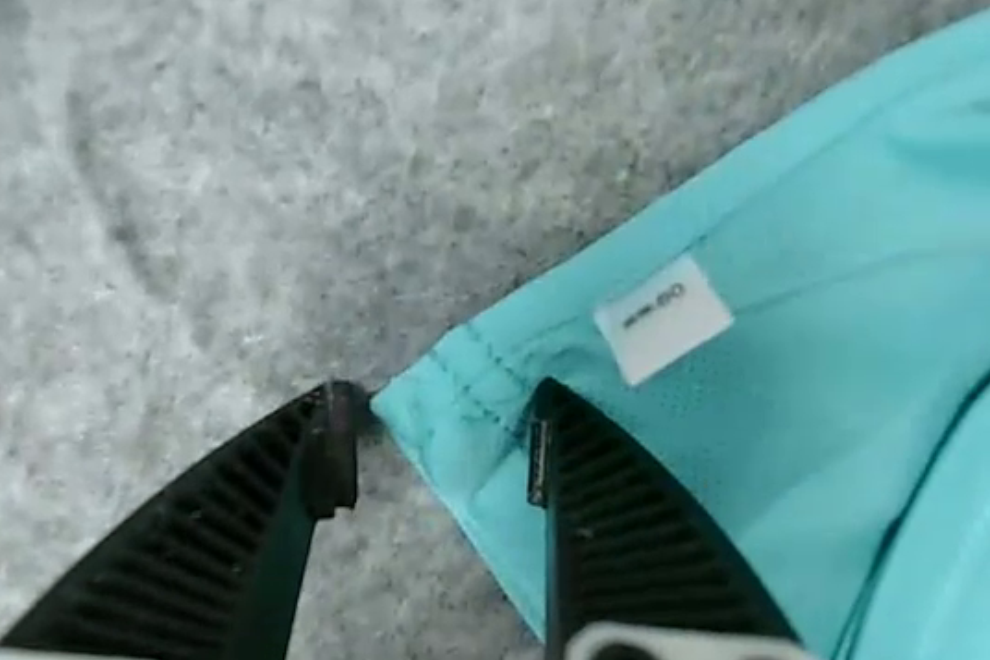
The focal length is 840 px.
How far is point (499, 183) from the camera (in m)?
0.12
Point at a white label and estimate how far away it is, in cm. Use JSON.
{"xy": [664, 318], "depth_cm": 12.2}
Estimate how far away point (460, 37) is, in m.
0.11
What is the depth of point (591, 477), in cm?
10.5
